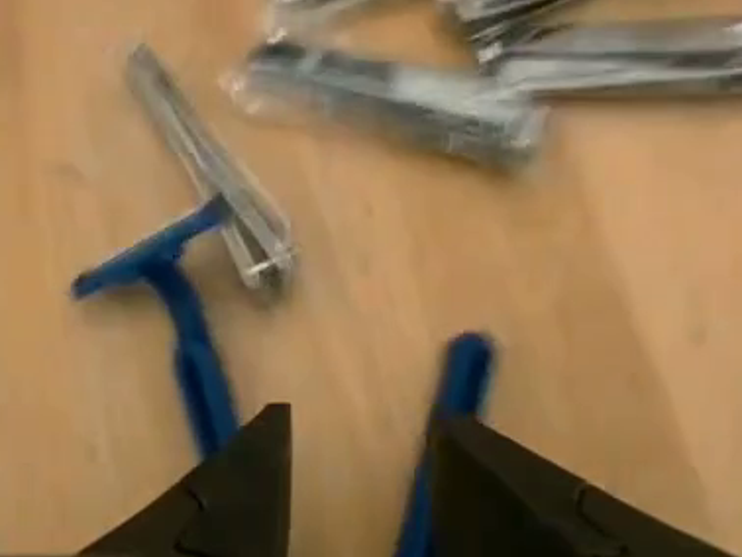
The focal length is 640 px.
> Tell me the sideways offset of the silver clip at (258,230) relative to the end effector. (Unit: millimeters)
left by 19
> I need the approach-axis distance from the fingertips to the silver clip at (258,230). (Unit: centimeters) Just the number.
6
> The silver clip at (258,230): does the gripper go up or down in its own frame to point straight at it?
up
